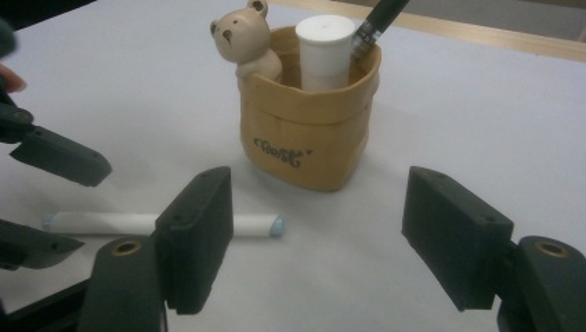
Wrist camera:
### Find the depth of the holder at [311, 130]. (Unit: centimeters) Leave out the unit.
15

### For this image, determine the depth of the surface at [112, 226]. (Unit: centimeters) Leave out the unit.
18

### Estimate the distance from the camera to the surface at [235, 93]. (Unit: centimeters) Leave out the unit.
28

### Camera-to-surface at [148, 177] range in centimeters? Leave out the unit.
21

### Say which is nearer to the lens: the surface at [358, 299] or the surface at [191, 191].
surface at [191, 191]

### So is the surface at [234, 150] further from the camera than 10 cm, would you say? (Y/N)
Y.

